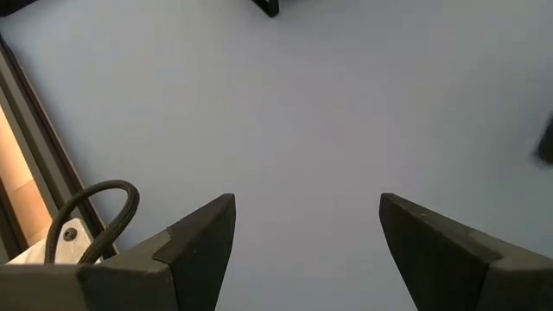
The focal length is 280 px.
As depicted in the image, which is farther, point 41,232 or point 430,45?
point 430,45

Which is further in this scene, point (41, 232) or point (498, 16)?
point (498, 16)

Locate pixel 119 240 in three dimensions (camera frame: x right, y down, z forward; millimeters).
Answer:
(-127, 66, 222)

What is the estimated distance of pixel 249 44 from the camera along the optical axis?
0.284 meters

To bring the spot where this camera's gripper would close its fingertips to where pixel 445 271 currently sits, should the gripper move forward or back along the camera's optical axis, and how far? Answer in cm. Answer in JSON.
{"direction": "back", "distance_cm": 4.2}

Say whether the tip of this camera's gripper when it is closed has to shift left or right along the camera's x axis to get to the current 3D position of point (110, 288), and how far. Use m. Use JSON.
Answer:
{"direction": "left", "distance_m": 0.036}

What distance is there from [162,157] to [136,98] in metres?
0.071

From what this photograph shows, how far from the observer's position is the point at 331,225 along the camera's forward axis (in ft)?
0.712

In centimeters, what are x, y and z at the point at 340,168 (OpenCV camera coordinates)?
(5.1, 0.9, 23.3)

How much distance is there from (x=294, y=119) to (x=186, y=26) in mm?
162

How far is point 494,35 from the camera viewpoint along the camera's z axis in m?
0.271

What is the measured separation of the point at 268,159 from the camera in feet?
0.786

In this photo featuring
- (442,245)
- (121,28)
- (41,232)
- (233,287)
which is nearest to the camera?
(442,245)

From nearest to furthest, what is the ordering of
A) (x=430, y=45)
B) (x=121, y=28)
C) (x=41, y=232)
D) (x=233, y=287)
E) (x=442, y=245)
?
(x=442, y=245) → (x=233, y=287) → (x=41, y=232) → (x=430, y=45) → (x=121, y=28)

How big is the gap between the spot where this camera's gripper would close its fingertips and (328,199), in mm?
120

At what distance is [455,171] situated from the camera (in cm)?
22.6

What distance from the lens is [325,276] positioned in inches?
8.05

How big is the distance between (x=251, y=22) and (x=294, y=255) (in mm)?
235

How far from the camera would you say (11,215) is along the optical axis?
0.235 metres

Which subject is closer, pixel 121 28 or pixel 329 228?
pixel 329 228

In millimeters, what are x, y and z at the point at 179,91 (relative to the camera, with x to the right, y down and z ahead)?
(-96, -65, 269)

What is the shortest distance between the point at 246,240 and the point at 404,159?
14.5 cm

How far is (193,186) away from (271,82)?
12.0 centimetres

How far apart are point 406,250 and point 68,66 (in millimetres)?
352

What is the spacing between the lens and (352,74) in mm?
264

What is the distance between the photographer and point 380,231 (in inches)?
8.40

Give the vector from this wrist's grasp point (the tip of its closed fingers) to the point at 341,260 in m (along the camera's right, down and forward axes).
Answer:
(0.037, 0.057, 0.098)
